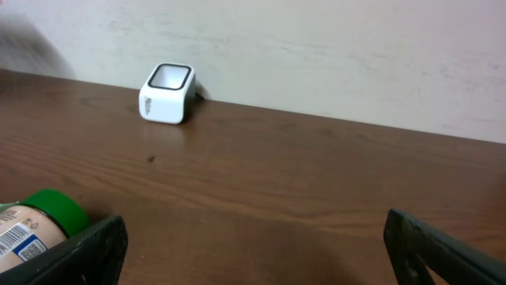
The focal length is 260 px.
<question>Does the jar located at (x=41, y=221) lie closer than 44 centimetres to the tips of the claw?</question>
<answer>Yes</answer>
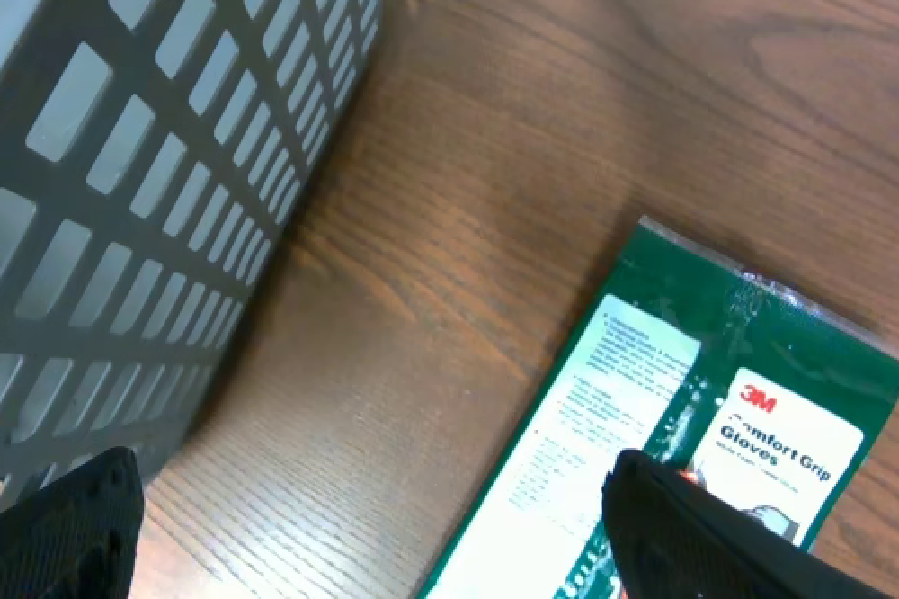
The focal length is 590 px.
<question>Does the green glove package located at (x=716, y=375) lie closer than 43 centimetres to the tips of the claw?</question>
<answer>Yes</answer>
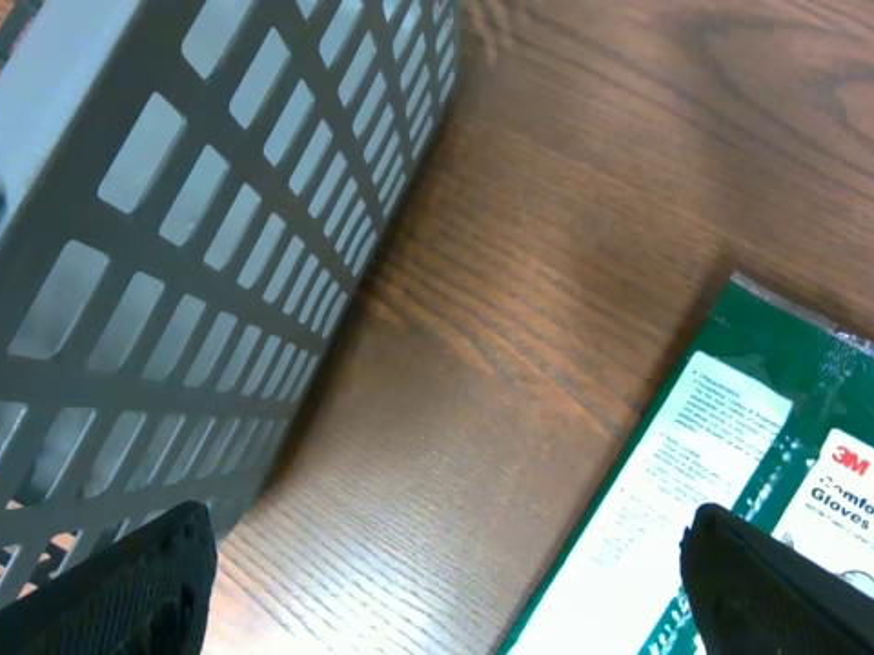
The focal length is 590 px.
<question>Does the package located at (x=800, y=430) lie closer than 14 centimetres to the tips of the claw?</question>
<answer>No</answer>
